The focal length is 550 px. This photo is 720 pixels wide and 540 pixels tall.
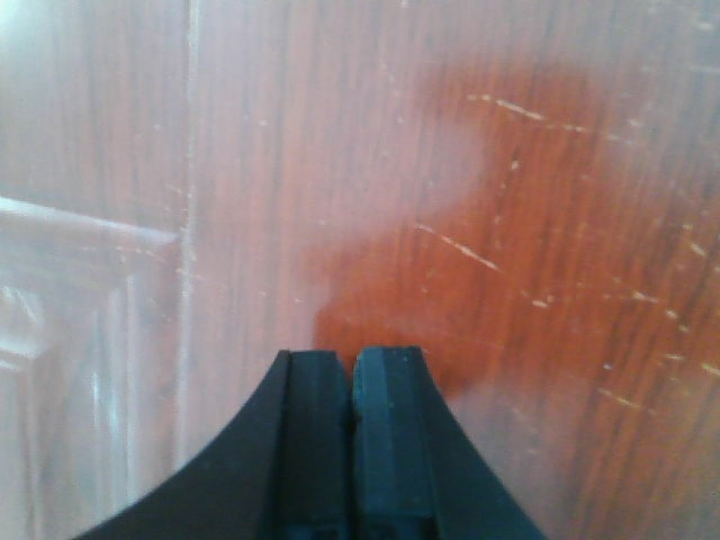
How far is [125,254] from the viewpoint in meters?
0.136

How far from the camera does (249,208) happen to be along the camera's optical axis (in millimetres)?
125

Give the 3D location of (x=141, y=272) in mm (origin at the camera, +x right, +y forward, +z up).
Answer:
(-51, 136, -7)

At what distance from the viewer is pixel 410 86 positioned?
0.356 feet

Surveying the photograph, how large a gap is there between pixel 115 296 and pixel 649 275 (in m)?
0.122

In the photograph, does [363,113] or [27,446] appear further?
[27,446]

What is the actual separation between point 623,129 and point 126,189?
0.350 ft

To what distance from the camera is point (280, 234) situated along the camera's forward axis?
0.411 feet

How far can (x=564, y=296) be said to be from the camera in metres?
0.113

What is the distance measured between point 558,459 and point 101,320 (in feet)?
0.382

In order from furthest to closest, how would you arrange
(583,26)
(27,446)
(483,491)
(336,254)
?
1. (27,446)
2. (336,254)
3. (583,26)
4. (483,491)

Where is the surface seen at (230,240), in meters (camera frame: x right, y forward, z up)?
(-0.027, 0.129, 0.001)

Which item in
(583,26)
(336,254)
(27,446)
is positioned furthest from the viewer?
(27,446)

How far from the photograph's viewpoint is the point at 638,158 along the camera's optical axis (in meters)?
0.102

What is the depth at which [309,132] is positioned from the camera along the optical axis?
11.6 cm

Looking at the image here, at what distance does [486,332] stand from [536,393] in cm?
1.8

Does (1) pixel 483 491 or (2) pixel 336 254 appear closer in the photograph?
(1) pixel 483 491

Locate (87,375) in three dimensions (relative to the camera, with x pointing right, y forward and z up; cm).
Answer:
(-7.1, 15.2, -3.6)

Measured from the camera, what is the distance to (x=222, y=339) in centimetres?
13.7

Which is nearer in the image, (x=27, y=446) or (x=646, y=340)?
(x=646, y=340)

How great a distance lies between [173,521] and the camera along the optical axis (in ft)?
0.201

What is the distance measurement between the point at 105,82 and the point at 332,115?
0.053 meters
